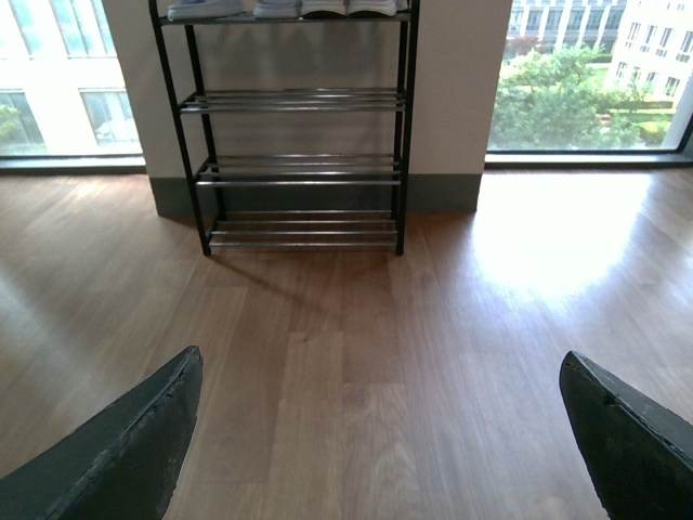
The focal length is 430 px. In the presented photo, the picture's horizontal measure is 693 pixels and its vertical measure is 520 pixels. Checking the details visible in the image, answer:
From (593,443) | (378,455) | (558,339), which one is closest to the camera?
(593,443)

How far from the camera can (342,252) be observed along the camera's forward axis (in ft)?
3.569

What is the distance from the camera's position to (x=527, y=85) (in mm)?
1418

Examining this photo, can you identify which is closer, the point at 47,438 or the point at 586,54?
the point at 47,438

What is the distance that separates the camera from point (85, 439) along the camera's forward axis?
69 mm

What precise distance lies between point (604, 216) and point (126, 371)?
1.272 m

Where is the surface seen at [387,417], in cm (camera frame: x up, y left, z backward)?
(-24.3, -6.4, -68.5)

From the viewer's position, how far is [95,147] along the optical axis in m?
1.474

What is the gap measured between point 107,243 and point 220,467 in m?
0.764

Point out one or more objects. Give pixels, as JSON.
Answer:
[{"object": "shoe rack", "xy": [298, 102]}]

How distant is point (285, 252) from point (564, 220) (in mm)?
786

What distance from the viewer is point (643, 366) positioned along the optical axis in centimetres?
76.1

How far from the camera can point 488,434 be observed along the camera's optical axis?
65.8 centimetres

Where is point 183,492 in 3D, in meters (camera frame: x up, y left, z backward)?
(-0.314, 0.225, -0.589)

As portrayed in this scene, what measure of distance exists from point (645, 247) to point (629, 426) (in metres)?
1.244

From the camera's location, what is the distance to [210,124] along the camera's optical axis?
1122mm

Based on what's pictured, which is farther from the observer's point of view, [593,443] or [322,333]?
[322,333]

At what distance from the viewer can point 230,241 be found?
1142mm
